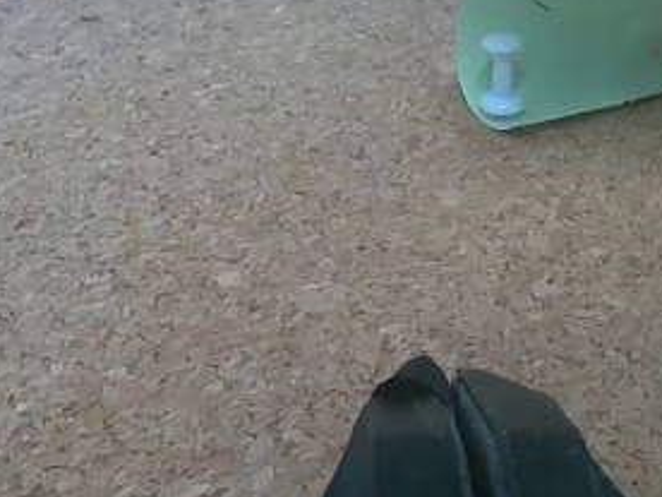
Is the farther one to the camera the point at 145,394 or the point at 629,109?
the point at 629,109

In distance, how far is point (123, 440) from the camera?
0.359 ft

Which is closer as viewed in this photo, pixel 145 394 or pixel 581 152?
pixel 145 394

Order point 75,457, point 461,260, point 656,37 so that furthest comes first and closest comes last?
point 656,37
point 461,260
point 75,457

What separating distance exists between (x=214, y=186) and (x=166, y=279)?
0.85 inches

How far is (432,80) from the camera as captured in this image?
0.170 metres

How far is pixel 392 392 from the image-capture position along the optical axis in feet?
0.311

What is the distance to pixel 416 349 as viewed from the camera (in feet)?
0.396

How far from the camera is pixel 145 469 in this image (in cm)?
10.7

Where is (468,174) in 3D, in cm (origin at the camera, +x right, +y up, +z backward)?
(2.2, 1.1, -14.9)

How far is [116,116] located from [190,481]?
7.5 cm

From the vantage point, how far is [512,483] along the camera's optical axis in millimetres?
73

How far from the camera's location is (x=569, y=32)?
0.516ft

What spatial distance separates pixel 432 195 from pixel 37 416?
66 mm

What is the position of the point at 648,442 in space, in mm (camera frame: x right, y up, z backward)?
(38, -23, -109)

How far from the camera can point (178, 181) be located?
14.7 centimetres

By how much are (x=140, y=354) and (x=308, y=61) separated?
7.5 cm

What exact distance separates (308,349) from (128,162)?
4.9cm

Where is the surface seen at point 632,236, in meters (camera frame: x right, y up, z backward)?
(0.045, 0.002, -0.138)

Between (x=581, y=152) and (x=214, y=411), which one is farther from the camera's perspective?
(x=581, y=152)

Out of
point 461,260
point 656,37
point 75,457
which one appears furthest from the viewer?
point 656,37

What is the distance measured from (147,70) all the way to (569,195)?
77mm

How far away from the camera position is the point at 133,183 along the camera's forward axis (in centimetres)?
14.6
